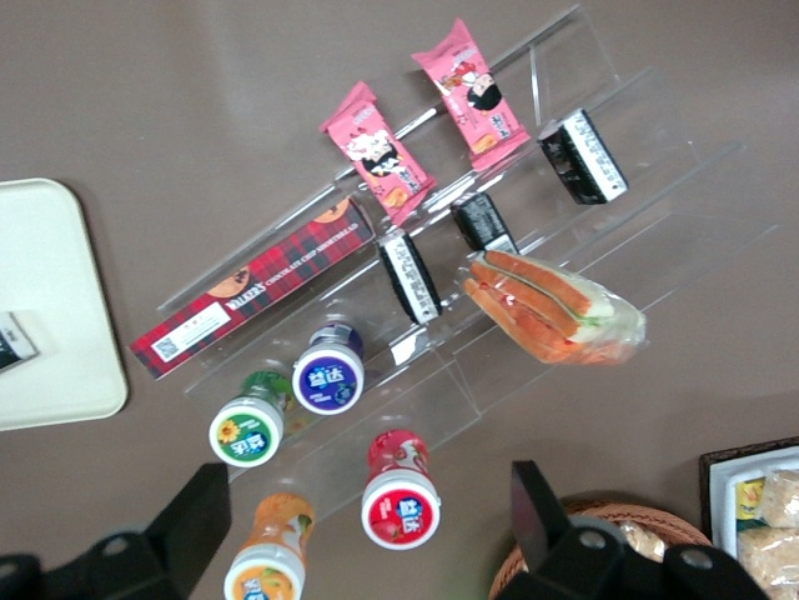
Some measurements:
- true width of the long red biscuit box: 1.6 in
- longest extent of the long red biscuit box: 9.3 in
- the long red biscuit box depth (from camera): 16.0 in
